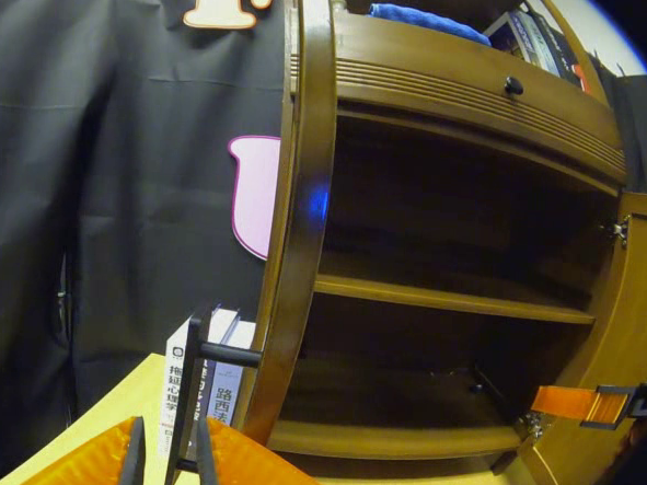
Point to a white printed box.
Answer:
[232,342]

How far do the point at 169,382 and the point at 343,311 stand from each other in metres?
0.428

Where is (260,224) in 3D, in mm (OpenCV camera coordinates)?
(-138, -43, 760)

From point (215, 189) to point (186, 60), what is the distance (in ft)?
1.180

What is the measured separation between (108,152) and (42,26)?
331 mm

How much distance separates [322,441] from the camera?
0.450 m

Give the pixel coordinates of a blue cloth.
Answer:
(429,22)

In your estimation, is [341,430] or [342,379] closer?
[341,430]

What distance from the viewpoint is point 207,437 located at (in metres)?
0.111

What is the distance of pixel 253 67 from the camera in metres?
0.715

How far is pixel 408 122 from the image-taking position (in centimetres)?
38.0

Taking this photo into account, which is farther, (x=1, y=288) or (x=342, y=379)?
(x=342, y=379)

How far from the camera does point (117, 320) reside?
64.2 centimetres

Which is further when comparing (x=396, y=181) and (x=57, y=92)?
(x=396, y=181)

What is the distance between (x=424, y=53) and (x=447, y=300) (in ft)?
1.093

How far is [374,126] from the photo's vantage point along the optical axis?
41.4 centimetres

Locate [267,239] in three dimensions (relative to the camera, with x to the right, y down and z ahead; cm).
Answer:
(-12.3, -0.8, 76.6)

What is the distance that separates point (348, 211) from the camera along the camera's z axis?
71.6 cm

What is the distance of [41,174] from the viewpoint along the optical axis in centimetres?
40.7
